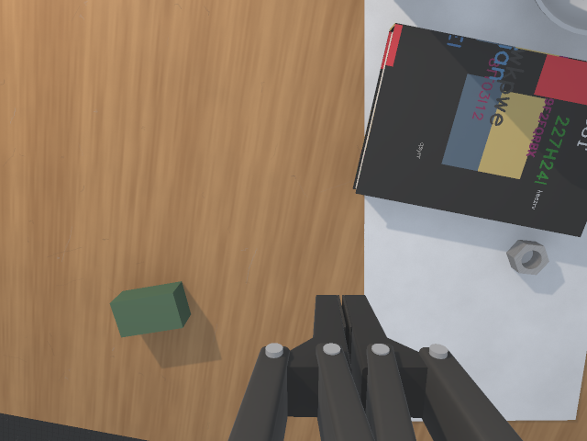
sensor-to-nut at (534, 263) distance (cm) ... 33.4
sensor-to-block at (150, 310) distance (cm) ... 34.3
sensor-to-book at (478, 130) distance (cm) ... 29.5
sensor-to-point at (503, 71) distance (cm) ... 28.4
